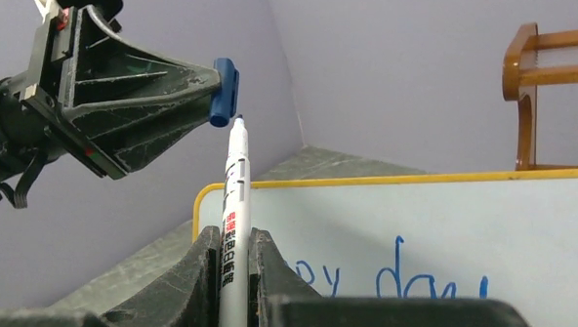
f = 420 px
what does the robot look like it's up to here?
putting on or taking off a marker's cap

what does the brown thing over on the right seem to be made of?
wood

Along the viewing direction, how far away is the white marker at (x=233, y=209)?
It's about 15.0 centimetres away.

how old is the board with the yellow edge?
can't tell from the photo

